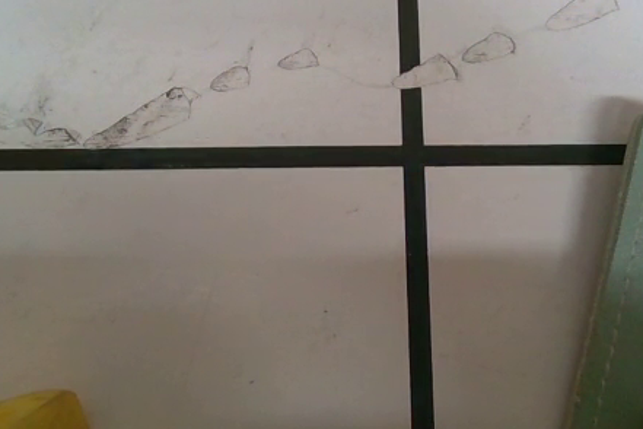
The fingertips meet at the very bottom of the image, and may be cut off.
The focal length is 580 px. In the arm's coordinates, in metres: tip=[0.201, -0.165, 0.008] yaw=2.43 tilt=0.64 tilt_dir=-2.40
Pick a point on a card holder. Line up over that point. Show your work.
Card holder: pixel (634, 340)
Where the gripper would land: (368, 416)
Error right in the image ~ 0.044 m
Error up in the image ~ 0.013 m
Image right, in the arm's axes = (cos(yaw), sin(yaw)) = (cos(2.43), sin(2.43)) = (-0.757, 0.653)
Image up, in the arm's axes = (-sin(yaw), cos(yaw)) = (-0.653, -0.757)
Move = error right * image right + error up * image up = 0.044 * (-0.757, 0.653) + 0.013 * (-0.653, -0.757) = (-0.042, 0.019) m
New position = tip + move = (0.201, -0.165) + (-0.042, 0.019) = (0.159, -0.146) m
Length of the move = sqrt((-0.042)**2 + 0.019**2) = 0.046 m
Lined up before moving (within 0.02 m)? 0.046 >= 0.02, so no
